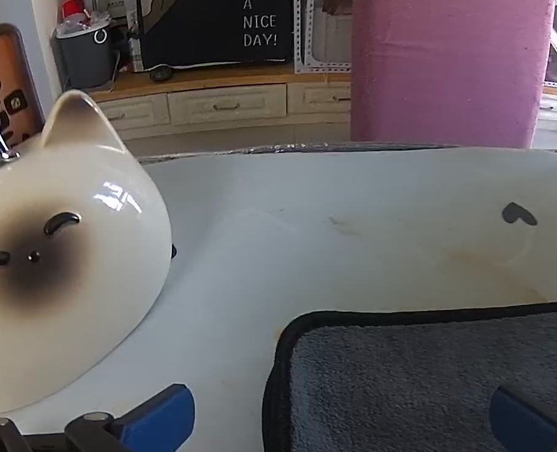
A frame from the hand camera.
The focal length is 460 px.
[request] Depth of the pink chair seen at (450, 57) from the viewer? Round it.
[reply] The camera is 139 cm from the pink chair seen at (450, 57).
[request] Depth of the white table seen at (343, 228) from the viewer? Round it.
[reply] The camera is 29 cm from the white table seen at (343, 228).
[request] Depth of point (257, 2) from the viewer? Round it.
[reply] The camera is 158 cm from point (257, 2).
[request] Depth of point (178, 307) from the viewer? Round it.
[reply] The camera is 25 cm from point (178, 307).
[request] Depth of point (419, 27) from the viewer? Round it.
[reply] The camera is 134 cm from point (419, 27).
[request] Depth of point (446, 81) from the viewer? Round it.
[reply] The camera is 143 cm from point (446, 81).
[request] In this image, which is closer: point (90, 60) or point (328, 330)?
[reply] It looks like point (328, 330) is nearer.
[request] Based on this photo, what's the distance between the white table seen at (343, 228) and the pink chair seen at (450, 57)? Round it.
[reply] Estimated: 135 cm.
